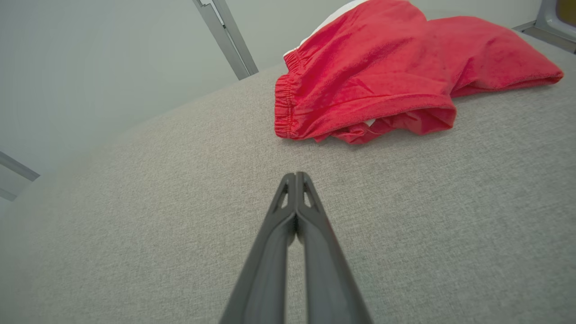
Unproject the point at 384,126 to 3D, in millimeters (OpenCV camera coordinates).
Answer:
(79, -28, 182)

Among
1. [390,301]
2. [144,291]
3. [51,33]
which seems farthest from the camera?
[51,33]

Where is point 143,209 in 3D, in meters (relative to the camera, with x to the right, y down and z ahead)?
(-0.159, 0.054, 0.241)

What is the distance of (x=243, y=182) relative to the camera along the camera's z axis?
21.4 centimetres

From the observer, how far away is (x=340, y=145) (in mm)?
206

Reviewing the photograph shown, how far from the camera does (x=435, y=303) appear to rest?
116 millimetres

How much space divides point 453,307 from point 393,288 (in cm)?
3.0

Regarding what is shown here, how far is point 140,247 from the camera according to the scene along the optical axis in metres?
0.208

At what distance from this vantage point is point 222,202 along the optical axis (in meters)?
0.207

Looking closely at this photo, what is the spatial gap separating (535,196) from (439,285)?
8.2 centimetres

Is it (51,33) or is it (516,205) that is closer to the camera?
(516,205)

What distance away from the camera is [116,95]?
658 mm

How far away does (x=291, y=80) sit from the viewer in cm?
19.0

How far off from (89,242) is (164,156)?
0.125 meters

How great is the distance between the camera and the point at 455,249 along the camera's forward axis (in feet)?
0.417

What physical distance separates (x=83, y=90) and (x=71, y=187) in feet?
1.497

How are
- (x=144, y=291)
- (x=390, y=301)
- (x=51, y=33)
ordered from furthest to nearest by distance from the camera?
(x=51, y=33) → (x=144, y=291) → (x=390, y=301)

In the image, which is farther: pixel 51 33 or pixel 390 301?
pixel 51 33

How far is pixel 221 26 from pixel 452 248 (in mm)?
688

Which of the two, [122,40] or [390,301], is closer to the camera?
[390,301]

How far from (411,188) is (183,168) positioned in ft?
0.771

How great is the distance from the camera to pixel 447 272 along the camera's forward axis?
4.82 inches

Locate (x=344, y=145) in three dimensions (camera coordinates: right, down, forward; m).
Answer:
(0.052, -0.014, 0.204)
